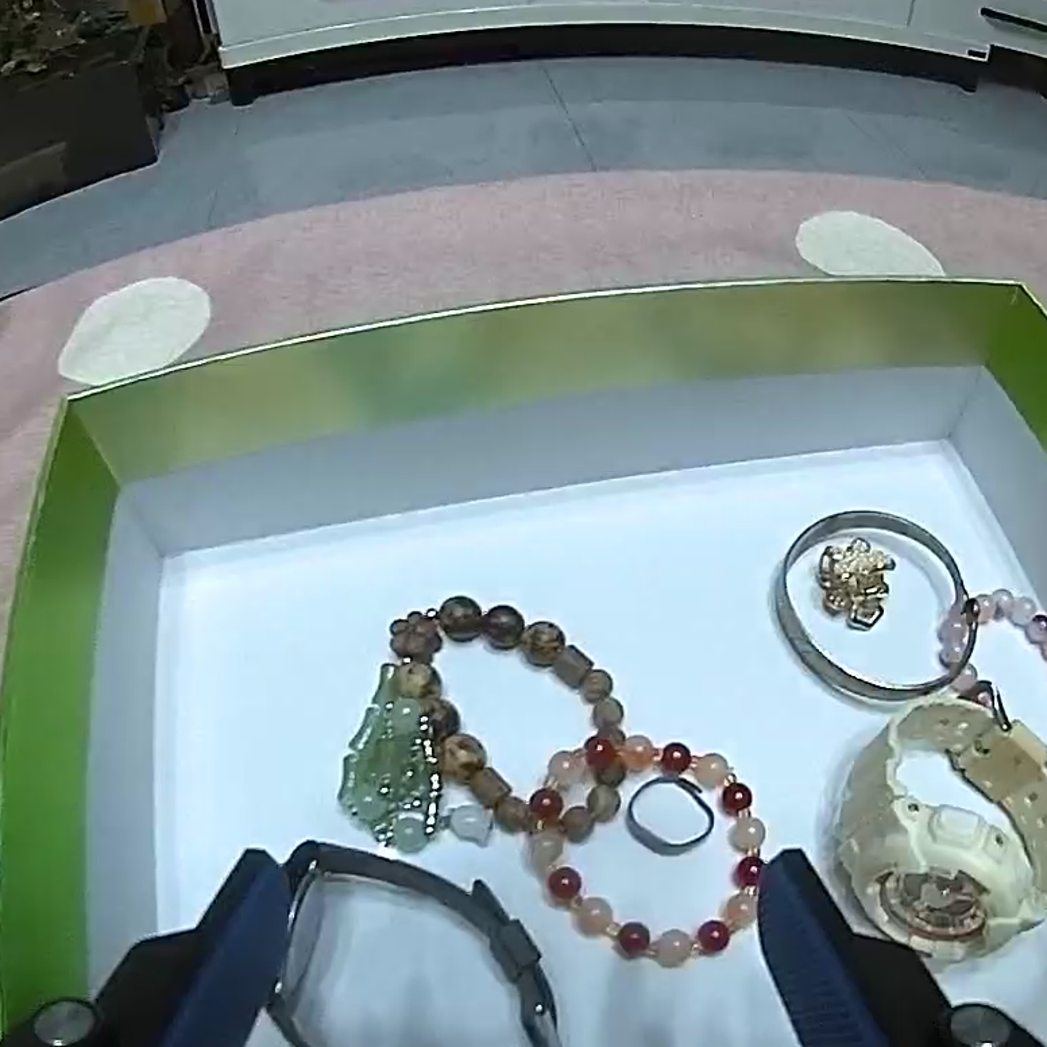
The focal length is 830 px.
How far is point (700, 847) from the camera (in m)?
0.20
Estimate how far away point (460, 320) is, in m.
0.19
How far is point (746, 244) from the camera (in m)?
0.33
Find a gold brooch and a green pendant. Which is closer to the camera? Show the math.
Gold brooch: at (853, 572), depth: about 22.7 cm
Green pendant: at (387, 779), depth: about 19.8 cm
Compare the depths: 19.8 < 22.7
Closer to the camera: green pendant
